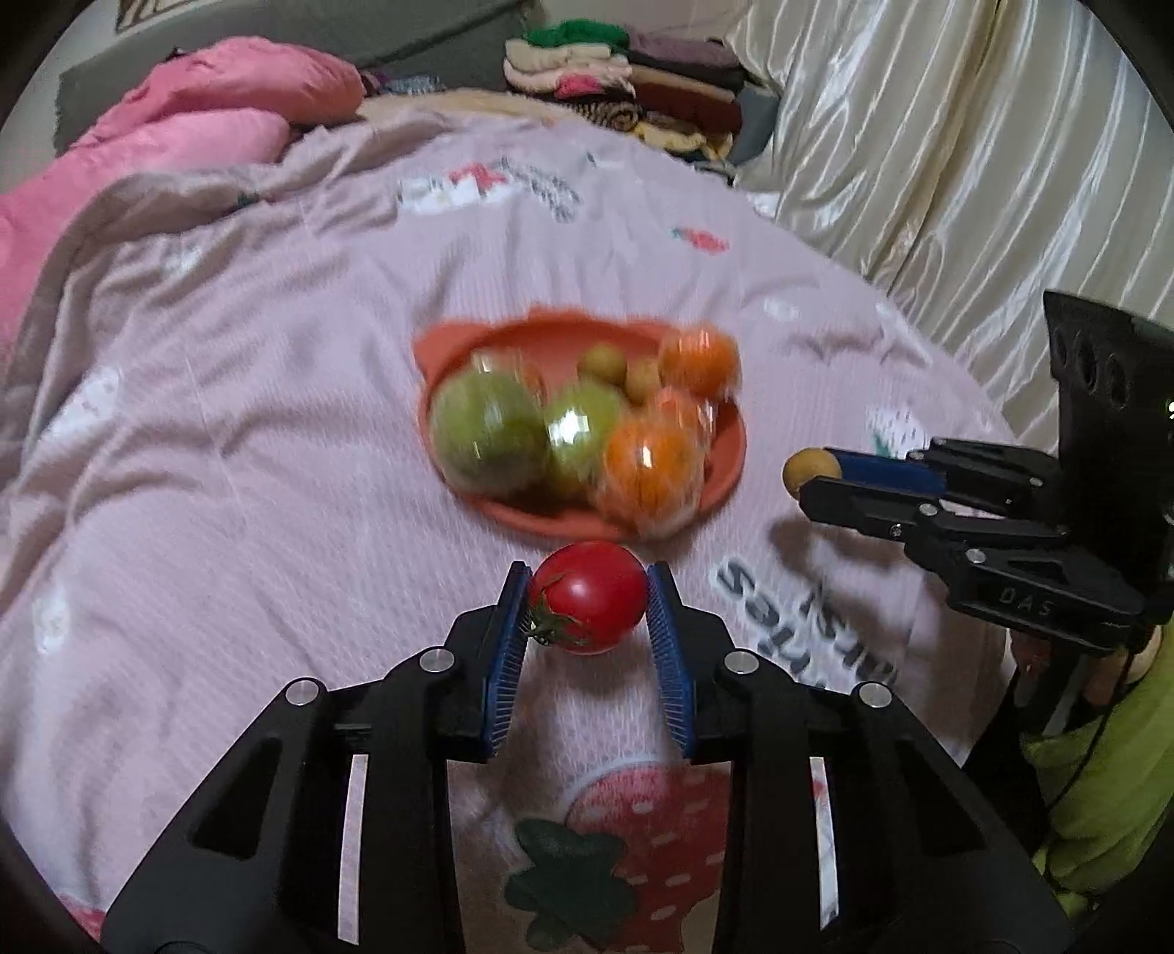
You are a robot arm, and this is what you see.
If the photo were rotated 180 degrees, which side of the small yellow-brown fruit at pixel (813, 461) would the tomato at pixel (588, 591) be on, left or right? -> right
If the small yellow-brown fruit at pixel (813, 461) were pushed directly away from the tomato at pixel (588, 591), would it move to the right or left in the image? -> right
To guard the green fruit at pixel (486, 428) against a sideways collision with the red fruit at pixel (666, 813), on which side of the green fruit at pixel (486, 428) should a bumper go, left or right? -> right
